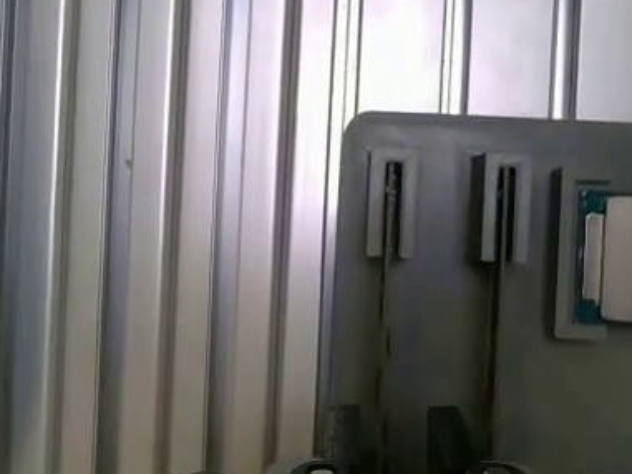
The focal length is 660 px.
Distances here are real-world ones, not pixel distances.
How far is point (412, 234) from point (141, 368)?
0.110 meters

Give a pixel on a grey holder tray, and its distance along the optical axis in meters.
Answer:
[463,203], 0.225 meters

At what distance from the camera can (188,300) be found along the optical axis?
0.239 m

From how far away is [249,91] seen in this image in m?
0.237

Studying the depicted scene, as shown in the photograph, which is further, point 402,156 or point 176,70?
point 176,70

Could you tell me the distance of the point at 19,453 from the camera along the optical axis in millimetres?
240

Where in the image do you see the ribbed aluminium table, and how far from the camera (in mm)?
(181, 236), 238 mm

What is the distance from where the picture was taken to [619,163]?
222mm

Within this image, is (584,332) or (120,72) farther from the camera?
(120,72)

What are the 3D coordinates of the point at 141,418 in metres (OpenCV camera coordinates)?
(-0.063, 0.066, 0.239)

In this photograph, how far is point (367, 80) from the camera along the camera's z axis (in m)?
0.233

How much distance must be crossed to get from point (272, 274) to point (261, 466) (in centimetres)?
7.0

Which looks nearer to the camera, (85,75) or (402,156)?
(402,156)

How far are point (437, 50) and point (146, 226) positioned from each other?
12.2cm

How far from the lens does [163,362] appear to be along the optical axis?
23.9 centimetres

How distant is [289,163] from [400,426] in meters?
0.101

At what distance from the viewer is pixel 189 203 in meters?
0.238

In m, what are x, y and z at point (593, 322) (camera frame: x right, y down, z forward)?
(0.093, 0.029, 0.214)

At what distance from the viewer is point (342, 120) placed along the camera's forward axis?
23.5 centimetres
